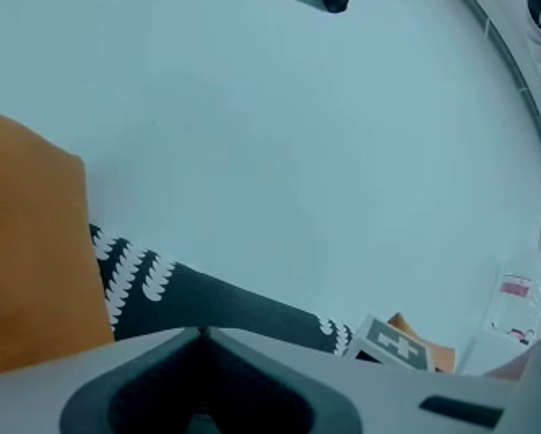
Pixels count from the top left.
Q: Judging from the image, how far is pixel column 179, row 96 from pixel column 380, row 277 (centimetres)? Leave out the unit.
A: 90.0
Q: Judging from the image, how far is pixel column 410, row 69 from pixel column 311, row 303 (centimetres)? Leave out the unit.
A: 110.8
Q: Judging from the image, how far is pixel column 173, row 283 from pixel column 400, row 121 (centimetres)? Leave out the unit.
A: 103.3
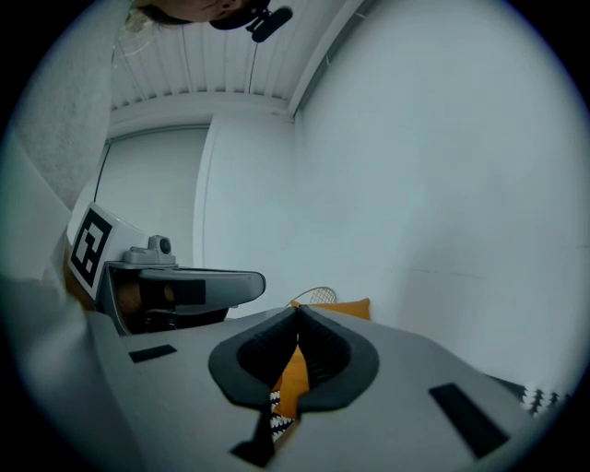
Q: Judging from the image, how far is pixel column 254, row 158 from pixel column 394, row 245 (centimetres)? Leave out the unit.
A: 172.9
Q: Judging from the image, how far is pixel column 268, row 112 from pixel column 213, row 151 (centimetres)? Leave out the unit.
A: 102.8
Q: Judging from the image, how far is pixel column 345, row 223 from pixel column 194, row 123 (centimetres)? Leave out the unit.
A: 242.7
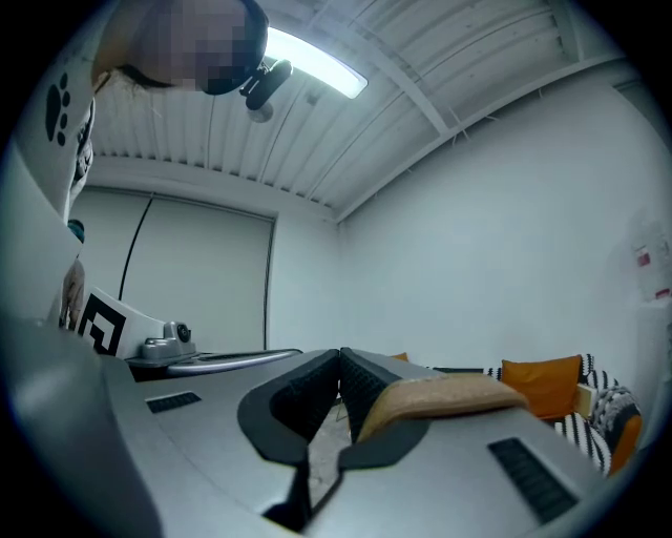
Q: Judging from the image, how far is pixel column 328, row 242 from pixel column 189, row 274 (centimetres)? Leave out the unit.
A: 219.3
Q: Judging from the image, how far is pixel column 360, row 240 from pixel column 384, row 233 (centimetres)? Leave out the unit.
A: 49.3
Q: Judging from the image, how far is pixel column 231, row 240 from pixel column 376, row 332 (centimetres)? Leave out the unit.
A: 243.9
